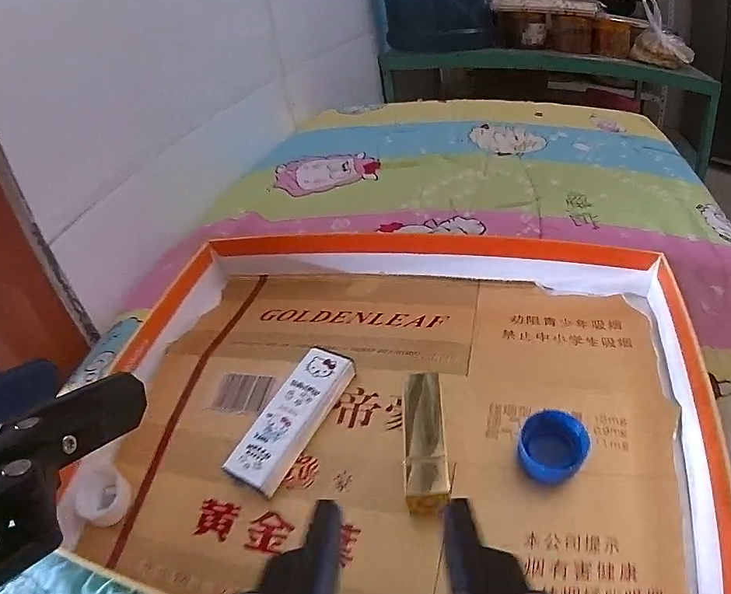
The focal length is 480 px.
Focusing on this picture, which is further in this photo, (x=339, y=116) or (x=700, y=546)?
(x=339, y=116)

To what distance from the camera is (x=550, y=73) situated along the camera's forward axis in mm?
1613

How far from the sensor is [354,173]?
467 millimetres

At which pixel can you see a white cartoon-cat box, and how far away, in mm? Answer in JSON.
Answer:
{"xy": [289, 423], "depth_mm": 209}

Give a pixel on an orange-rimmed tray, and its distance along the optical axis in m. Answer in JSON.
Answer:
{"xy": [433, 252], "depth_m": 0.291}

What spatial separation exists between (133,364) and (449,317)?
0.185 meters

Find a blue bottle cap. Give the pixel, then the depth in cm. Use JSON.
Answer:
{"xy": [554, 446], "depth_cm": 18.6}

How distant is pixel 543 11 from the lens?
936 mm

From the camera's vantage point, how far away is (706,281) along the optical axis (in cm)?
27.4

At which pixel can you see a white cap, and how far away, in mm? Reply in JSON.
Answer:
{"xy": [103, 497], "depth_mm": 200}

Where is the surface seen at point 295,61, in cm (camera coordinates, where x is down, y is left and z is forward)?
(-36.2, 10.9, 66.0)

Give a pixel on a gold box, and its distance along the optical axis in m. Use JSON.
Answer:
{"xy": [423, 442], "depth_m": 0.186}

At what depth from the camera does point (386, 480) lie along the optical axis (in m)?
0.192

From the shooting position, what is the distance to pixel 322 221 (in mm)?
394

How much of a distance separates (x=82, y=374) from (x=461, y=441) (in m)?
0.260

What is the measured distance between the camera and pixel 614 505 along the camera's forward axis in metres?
0.164

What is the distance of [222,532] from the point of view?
0.602ft

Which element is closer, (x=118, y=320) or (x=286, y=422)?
(x=286, y=422)

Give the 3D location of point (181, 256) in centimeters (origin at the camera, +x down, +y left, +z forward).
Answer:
(-3.9, 15.8, 39.3)

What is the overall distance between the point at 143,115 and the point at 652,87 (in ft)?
7.001

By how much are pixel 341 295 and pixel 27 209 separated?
9.45 inches

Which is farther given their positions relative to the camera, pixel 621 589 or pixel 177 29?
pixel 177 29
